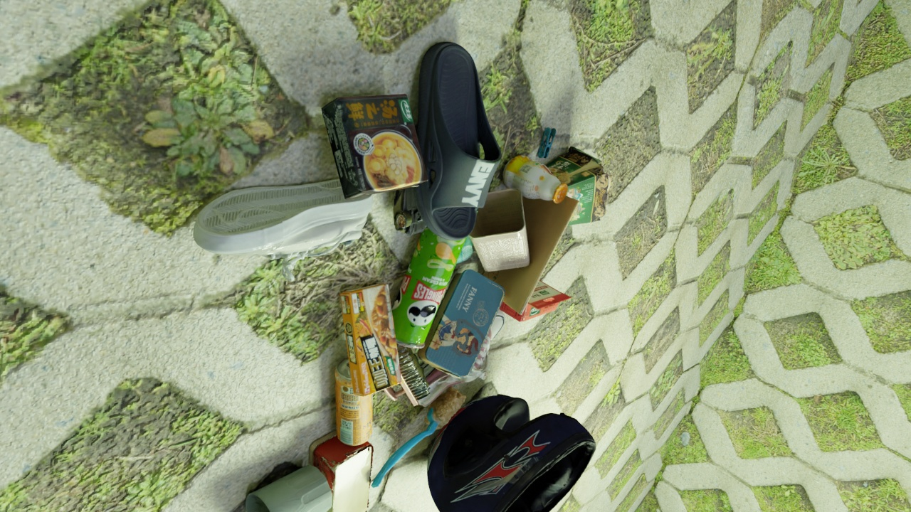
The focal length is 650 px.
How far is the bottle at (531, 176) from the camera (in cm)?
107.8
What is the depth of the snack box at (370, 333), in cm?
95.8
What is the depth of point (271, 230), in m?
0.721
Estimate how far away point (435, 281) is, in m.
0.970
